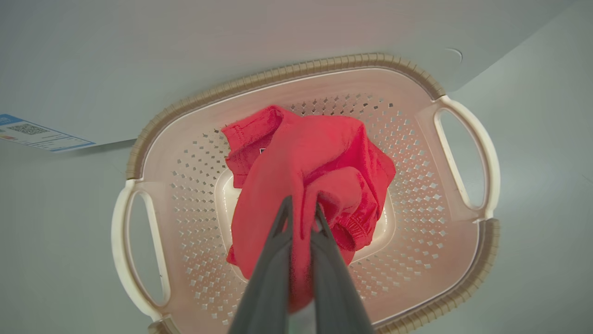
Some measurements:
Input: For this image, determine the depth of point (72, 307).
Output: I'd estimate 258 millimeters.
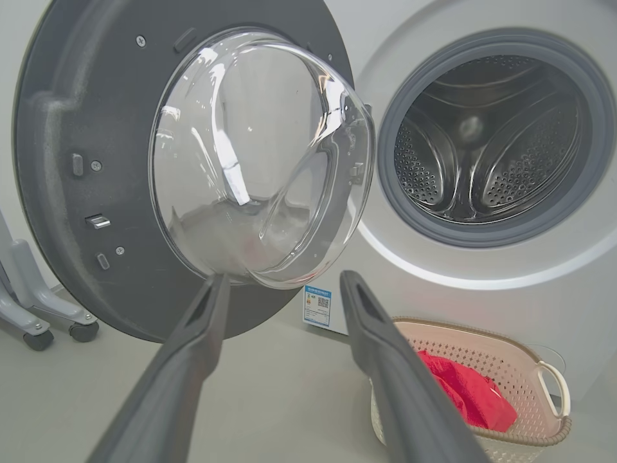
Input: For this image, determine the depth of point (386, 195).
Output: I'd estimate 622 millimeters.
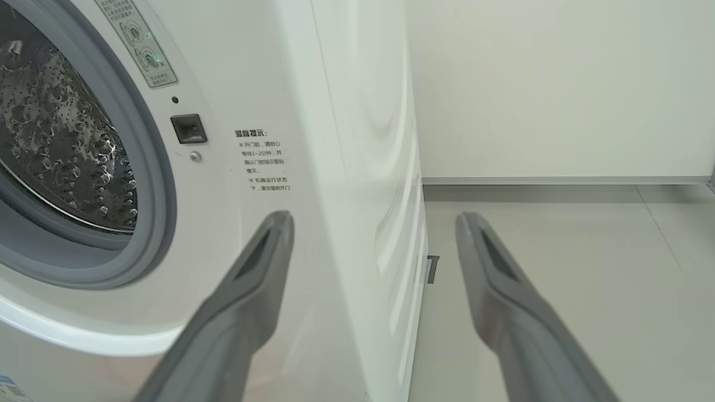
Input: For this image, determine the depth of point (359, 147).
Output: I'd estimate 384 millimeters.
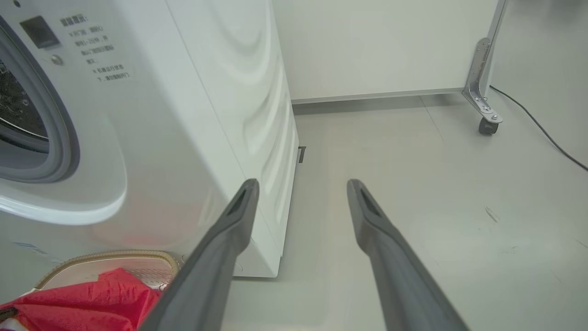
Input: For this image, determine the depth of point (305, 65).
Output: I'd estimate 785 millimeters.
